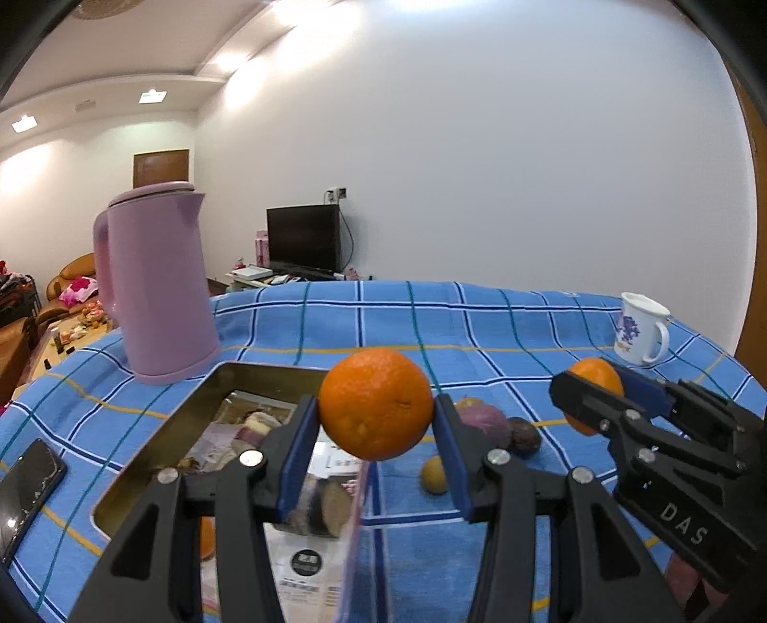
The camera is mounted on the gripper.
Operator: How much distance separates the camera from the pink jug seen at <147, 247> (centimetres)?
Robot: Depth: 23.7 centimetres.
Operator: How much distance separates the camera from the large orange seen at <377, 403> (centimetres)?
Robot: Depth: 10.2 centimetres.
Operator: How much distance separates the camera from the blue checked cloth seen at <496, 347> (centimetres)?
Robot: Depth: 38.8 centimetres.
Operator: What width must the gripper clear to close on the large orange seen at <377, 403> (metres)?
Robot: roughly 0.044 metres
